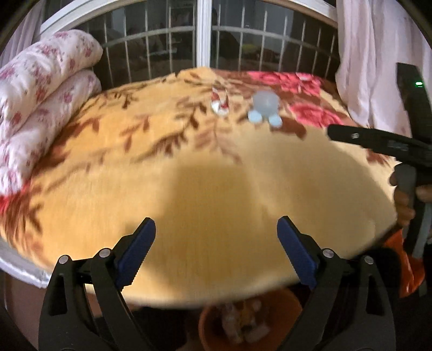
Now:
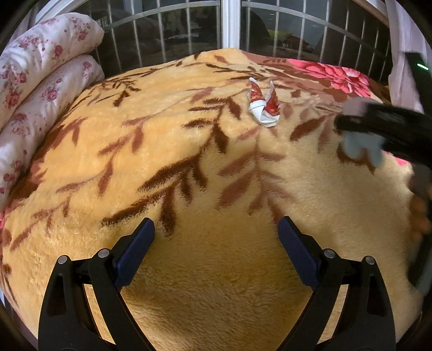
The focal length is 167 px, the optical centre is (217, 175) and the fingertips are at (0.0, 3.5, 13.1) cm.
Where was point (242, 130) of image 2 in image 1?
[207, 119]
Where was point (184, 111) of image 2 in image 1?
[172, 110]
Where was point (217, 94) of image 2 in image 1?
[192, 100]
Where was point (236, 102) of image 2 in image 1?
[204, 104]
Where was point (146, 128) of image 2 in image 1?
[150, 120]
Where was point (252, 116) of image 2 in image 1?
[212, 111]
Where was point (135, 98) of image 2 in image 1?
[137, 103]
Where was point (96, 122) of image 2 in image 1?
[113, 117]
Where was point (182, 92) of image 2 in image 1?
[169, 100]
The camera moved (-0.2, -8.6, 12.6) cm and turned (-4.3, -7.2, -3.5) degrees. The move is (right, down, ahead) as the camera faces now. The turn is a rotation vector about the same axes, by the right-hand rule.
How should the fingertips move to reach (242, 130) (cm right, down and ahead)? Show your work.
In image 1: (207, 119)
Lens distortion: too large to triangulate
Estimated depth: about 19.1 cm
Right of the camera: about 3.0 cm
Down from the camera: about -5.4 cm
Offset = (right, down, depth) - fingertips = (3.0, -5.4, 19.1) - (0.0, 3.5, 13.1) = (3.0, -8.9, 6.0) cm
Between the fingers? no
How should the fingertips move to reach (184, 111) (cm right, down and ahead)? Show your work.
In image 1: (172, 110)
Lens distortion: too large to triangulate
Estimated depth: about 20.9 cm
Right of the camera: about -4.3 cm
Down from the camera: about -8.7 cm
Offset = (right, down, depth) - fingertips = (-4.3, -8.7, 20.9) - (0.0, 3.5, 13.1) = (-4.3, -12.2, 7.8) cm
Between the fingers? no
